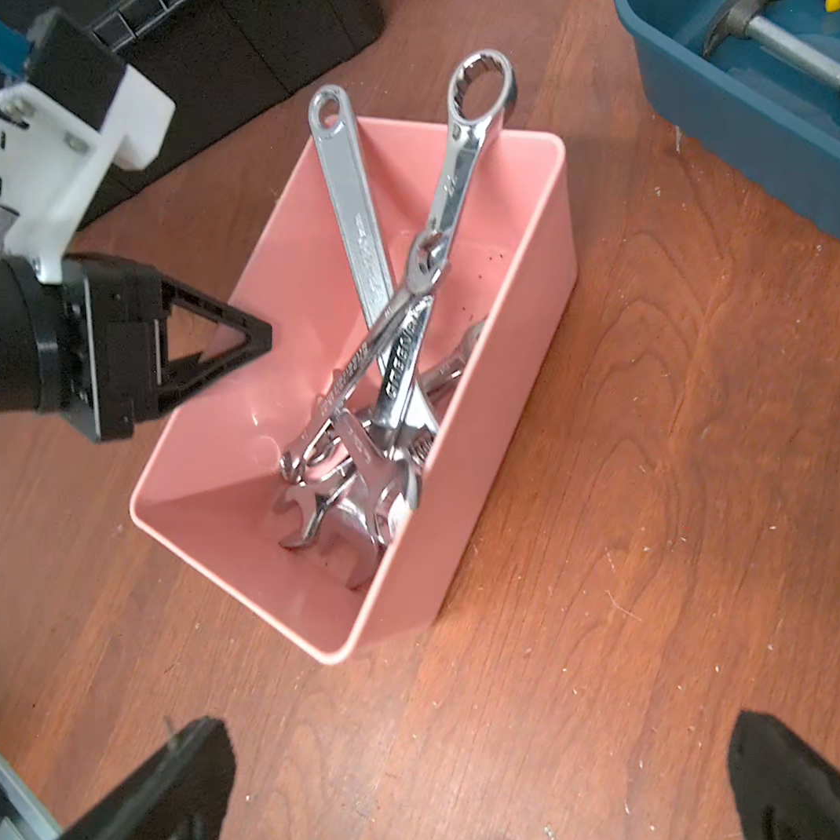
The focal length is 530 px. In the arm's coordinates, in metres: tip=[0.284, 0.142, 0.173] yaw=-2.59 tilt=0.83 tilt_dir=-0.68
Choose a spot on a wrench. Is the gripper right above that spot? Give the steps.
Wrench: pixel (339, 151)
Where the gripper would land: (618, 681)
Error right in the picture ≈ -0.117 m
Error up in the picture ≈ 0.245 m
Picture right, in the arm's axes = (cos(yaw), sin(yaw)) = (cos(-2.59), sin(-2.59)) = (-0.852, -0.524)
Picture up, in the arm's axes = (-sin(yaw), cos(yaw)) = (0.524, -0.852)
Move = error right * picture right + error up * picture up = -0.117 * (-0.852, -0.524) + 0.245 * (0.524, -0.852) = (0.228, -0.147) m
Target = tip + move = (0.284, 0.142) + (0.228, -0.147) = (0.512, -0.005) m
Length of the move = sqrt(0.228^2 + (-0.147)^2) = 0.271 m
Lined up (within 0.02 m)? 0.271 >= 0.02, so no
